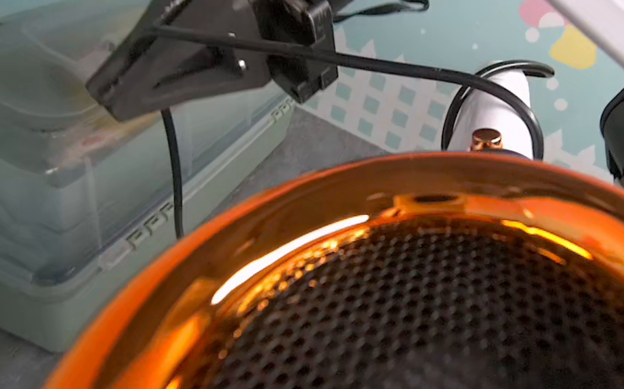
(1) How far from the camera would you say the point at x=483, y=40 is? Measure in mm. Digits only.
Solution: 674
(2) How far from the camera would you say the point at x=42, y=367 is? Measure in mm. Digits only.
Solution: 512
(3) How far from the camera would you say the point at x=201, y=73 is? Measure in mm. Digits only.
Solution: 252
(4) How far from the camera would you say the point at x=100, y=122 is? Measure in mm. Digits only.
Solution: 434
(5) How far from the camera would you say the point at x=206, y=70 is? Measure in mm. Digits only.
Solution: 253
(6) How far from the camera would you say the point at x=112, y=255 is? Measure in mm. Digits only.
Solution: 466
